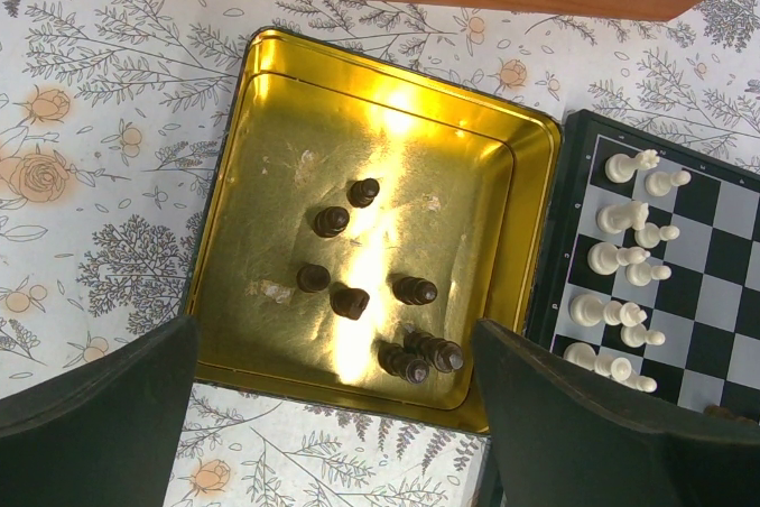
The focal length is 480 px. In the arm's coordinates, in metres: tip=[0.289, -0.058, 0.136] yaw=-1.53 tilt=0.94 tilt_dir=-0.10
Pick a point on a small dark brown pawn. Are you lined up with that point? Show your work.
Small dark brown pawn: pixel (330, 223)
Where the gripper would land if it went straight down: (297, 312)
Offset right in the image ≈ 0.015 m
Offset up in the image ≈ 0.048 m
Image right, in the arm's axes = (cos(yaw), sin(yaw)) = (cos(-1.53), sin(-1.53)) = (0.041, -0.999)
Image up, in the arm's axes = (-sin(yaw), cos(yaw)) = (0.999, 0.041)
Move = offset right · image right + offset up · image up = 0.015 · (0.041, -0.999) + 0.048 · (0.999, 0.041) = (0.049, -0.013) m
Target = tip + move = (0.289, -0.058) + (0.049, -0.013) = (0.338, -0.071) m
Length of the move = √(0.049² + (-0.013)²) = 0.051 m
Lined up (within 0.02 m)? 0.051 ≥ 0.02, so no
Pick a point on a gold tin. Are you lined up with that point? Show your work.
Gold tin: pixel (343, 119)
Where the gripper would land if it went straight down: (297, 312)
Offset right in the image ≈ 0.025 m
Offset up in the image ≈ 0.111 m
Image right, in the arm's axes = (cos(yaw), sin(yaw)) = (cos(-1.53), sin(-1.53)) = (0.041, -0.999)
Image up, in the arm's axes = (-sin(yaw), cos(yaw)) = (0.999, 0.041)
Move = offset right · image right + offset up · image up = 0.025 · (0.041, -0.999) + 0.111 · (0.999, 0.041) = (0.112, -0.020) m
Target = tip + move = (0.289, -0.058) + (0.112, -0.020) = (0.401, -0.078) m
Length of the move = √(0.112² + (-0.020)²) = 0.114 m
Lined up (within 0.02 m)? 0.114 ≥ 0.02, so no
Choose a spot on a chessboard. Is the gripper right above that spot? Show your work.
Chessboard: pixel (732, 307)
Where the gripper would land if it went straight down: (297, 312)
Offset right in the image ≈ 0.282 m
Offset up in the image ≈ 0.001 m
Image right, in the arm's axes = (cos(yaw), sin(yaw)) = (cos(-1.53), sin(-1.53)) = (0.041, -0.999)
Image up, in the arm's axes = (-sin(yaw), cos(yaw)) = (0.999, 0.041)
Move = offset right · image right + offset up · image up = 0.282 · (0.041, -0.999) + 0.001 · (0.999, 0.041) = (0.013, -0.282) m
Target = tip + move = (0.289, -0.058) + (0.013, -0.282) = (0.302, -0.340) m
Length of the move = √(0.013² + (-0.282)²) = 0.282 m
Lined up (within 0.02 m)? 0.282 ≥ 0.02, so no
